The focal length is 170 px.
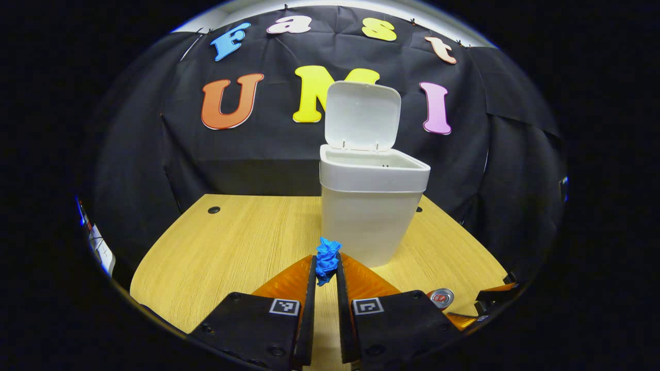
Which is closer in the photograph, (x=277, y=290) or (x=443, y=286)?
(x=277, y=290)

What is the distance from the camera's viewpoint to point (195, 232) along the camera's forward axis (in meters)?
0.36

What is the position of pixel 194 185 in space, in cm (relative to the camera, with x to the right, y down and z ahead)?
(-63.8, -2.2, 60.3)

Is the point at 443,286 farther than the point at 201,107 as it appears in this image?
No

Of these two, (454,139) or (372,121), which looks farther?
(454,139)

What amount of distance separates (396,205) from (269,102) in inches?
23.34

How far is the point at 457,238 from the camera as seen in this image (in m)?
0.39

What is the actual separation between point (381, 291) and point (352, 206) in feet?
0.56

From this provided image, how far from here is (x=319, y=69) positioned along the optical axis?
48.2 cm

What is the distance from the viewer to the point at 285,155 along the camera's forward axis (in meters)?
0.61

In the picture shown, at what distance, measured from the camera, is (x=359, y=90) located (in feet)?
1.00

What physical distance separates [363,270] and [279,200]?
53.6cm

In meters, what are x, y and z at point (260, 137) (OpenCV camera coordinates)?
(-0.258, -0.227, 0.570)

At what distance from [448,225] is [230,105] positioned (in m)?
0.98

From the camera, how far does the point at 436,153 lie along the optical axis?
628 millimetres

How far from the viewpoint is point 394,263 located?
33.2 cm

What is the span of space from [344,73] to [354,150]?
0.43 m

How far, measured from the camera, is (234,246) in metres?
0.35

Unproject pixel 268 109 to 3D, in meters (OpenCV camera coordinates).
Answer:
(-0.226, -0.347, 0.532)

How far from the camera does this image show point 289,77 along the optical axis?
487 mm

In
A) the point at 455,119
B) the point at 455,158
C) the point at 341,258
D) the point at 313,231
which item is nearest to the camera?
the point at 341,258

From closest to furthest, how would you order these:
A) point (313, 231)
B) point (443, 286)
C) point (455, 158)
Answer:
1. point (443, 286)
2. point (313, 231)
3. point (455, 158)

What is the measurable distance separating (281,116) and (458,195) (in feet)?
3.25
